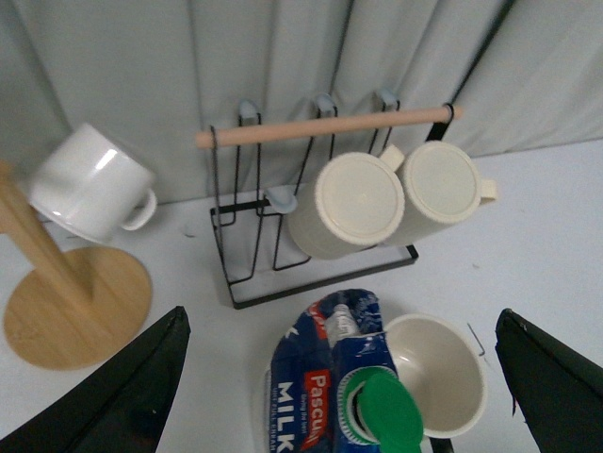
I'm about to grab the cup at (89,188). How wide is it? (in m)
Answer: 0.090
